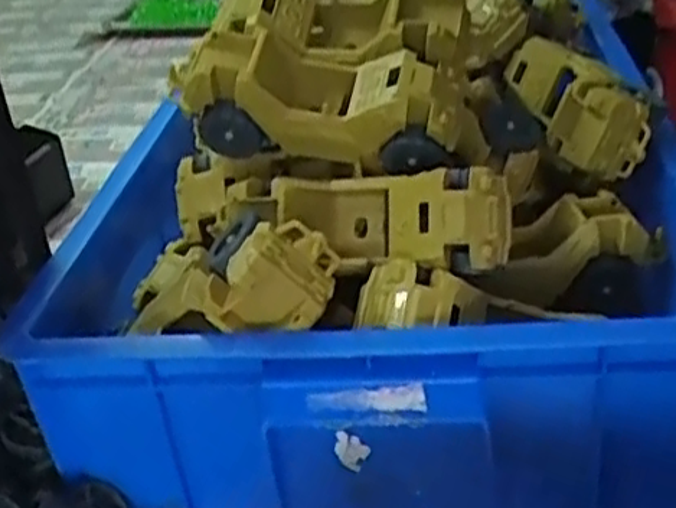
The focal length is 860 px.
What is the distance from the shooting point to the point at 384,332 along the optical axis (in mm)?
422

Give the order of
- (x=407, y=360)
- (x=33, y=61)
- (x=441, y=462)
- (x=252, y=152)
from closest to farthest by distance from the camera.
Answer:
(x=407, y=360) → (x=441, y=462) → (x=252, y=152) → (x=33, y=61)

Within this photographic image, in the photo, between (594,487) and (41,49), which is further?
(41,49)

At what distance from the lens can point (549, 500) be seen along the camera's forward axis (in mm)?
462

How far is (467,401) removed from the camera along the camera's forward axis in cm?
42.0

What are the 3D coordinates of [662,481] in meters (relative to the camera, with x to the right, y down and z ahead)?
(0.172, 0.121, 0.453)

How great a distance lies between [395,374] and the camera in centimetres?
41.7

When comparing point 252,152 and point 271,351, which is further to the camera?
point 252,152

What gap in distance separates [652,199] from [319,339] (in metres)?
0.221

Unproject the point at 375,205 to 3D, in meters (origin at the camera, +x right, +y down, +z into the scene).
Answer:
(0.021, -0.027, 0.488)

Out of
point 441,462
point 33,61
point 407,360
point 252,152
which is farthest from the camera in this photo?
point 33,61

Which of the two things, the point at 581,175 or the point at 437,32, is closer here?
the point at 437,32

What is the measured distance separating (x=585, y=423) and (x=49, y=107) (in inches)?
36.90

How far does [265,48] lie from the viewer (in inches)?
19.65

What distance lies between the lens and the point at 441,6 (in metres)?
0.515

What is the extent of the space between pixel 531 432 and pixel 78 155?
2.329 feet

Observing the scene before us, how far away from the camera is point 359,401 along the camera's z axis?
1.385ft

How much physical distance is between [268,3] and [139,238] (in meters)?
0.206

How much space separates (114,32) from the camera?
138.9cm

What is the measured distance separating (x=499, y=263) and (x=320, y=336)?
10.7 cm

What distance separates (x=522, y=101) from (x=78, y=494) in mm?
381

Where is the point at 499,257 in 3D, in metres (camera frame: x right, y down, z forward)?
(0.085, 0.002, 0.452)

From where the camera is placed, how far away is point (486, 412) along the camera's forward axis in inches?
16.73
